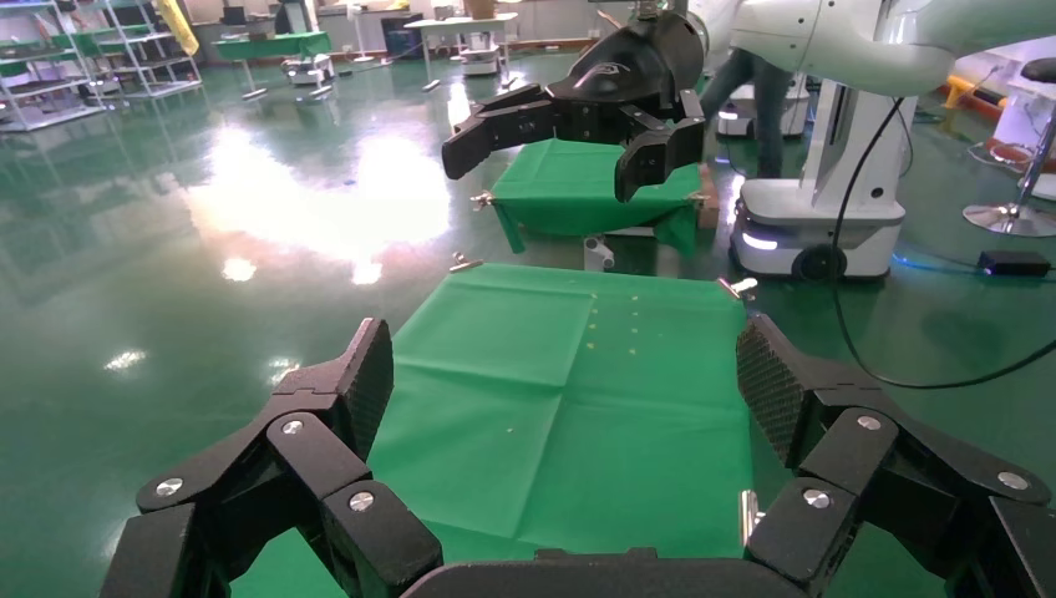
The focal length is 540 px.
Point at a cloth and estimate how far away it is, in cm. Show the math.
Location: (556, 198)
Opposite edges: (494, 195), (687, 198)
Apparent size = √((687 − 494)² + (198 − 195)²) = 193 px
Physical size ≈ 49.0 cm
Depth = focal length × physical size ÷ apparent size = 540 × 49.0 ÷ 193 = 137.1 cm
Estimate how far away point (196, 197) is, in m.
2.99
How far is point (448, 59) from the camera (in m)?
5.75
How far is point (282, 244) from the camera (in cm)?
253.5
